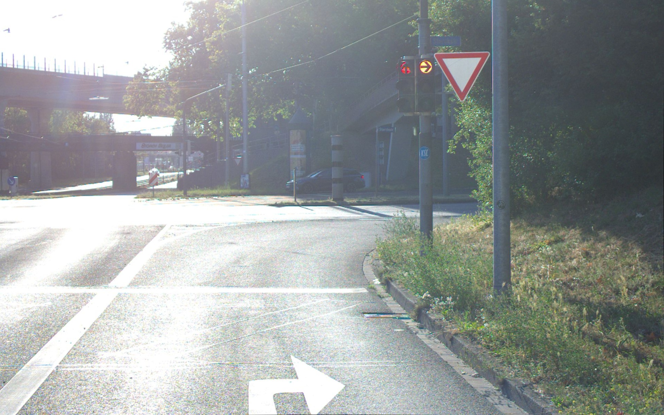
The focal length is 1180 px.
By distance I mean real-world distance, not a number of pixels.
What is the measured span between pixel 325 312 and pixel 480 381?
4249 mm

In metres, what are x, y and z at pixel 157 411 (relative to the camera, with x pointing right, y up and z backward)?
(-1.10, -1.33, -7.61)

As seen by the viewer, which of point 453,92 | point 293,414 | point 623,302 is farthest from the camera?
point 453,92

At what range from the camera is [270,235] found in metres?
26.2

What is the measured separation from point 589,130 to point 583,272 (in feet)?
18.2

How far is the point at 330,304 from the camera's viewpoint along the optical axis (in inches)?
535

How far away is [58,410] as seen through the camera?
7.54 metres

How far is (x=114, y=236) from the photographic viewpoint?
25960 millimetres

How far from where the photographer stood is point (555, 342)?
8.85m

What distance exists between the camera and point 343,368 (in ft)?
30.3

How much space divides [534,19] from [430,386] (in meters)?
12.4

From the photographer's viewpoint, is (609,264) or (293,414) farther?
(609,264)

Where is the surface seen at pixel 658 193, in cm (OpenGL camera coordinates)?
(466, 14, -1677)

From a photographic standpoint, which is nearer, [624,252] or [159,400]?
[159,400]

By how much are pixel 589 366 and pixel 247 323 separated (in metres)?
4.62

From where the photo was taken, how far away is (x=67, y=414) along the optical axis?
7525 millimetres

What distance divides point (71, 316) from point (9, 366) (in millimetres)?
3287

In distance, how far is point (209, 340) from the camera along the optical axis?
35.3 feet

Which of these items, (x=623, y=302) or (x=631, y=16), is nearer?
(x=623, y=302)

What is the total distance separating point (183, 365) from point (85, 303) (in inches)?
171

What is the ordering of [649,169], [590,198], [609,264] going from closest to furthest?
[609,264] < [649,169] < [590,198]

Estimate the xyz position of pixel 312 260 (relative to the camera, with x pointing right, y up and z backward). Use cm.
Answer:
(-29, -95, -1972)

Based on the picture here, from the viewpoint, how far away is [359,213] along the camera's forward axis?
36.3 meters
